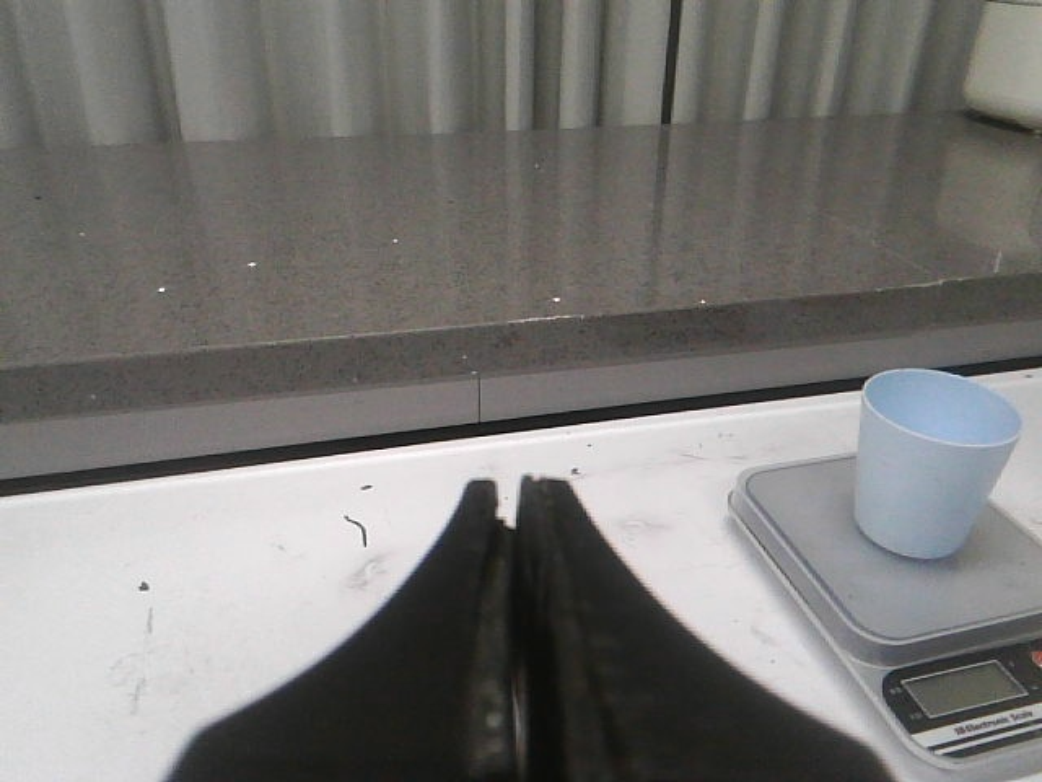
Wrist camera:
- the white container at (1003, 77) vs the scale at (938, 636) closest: the scale
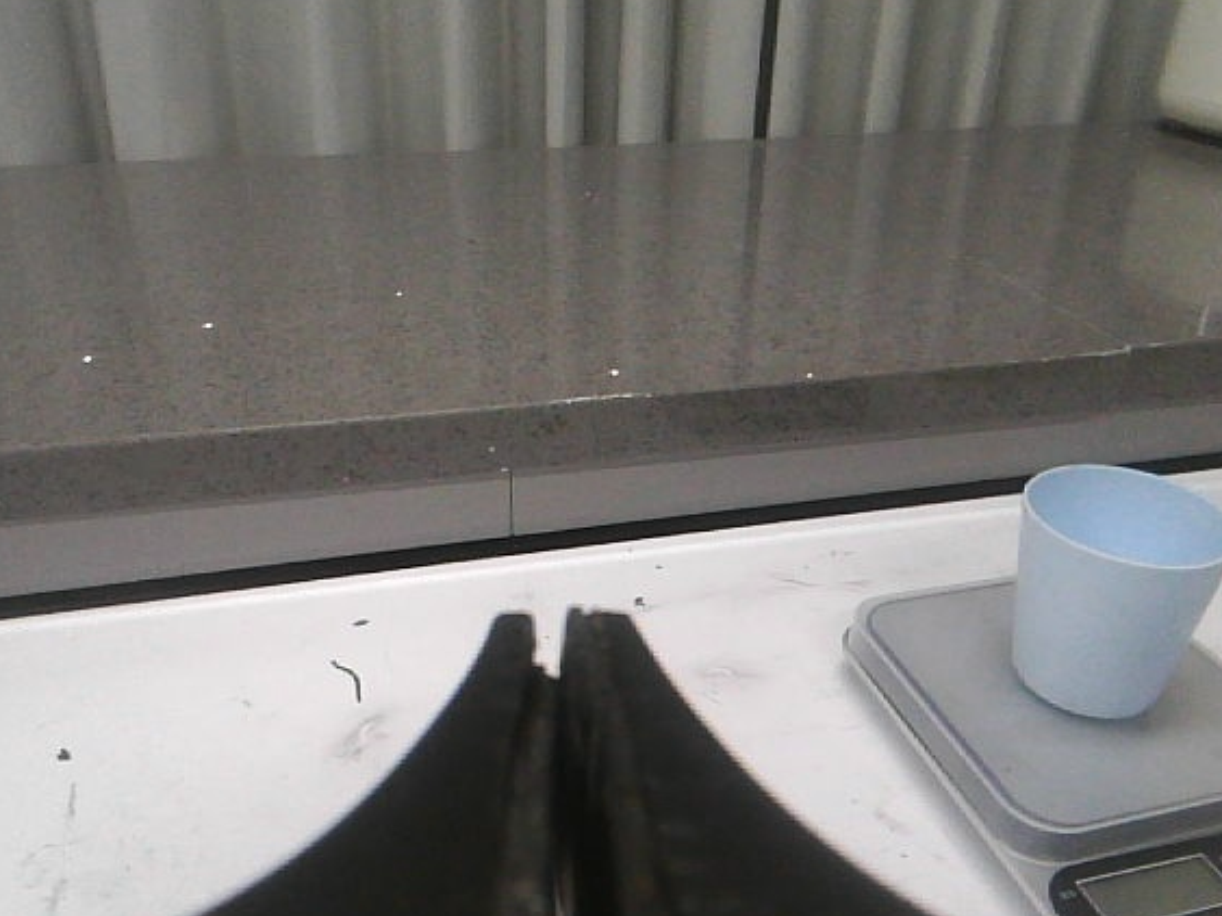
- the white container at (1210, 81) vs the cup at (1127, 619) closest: the cup
